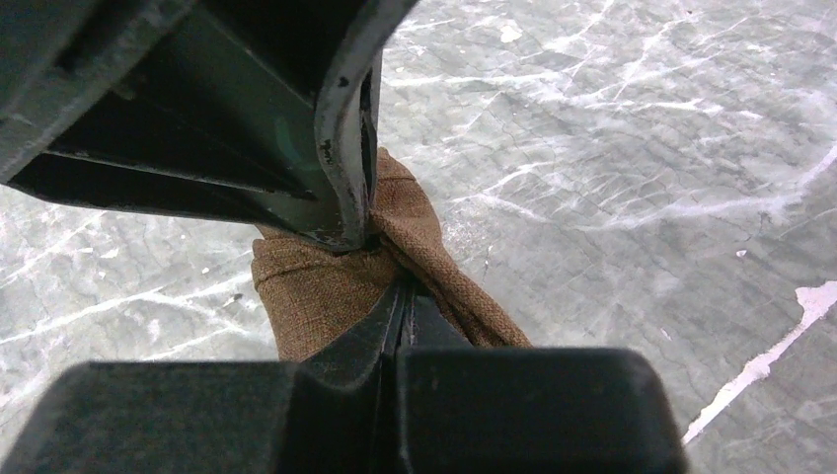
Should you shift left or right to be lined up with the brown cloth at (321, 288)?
left
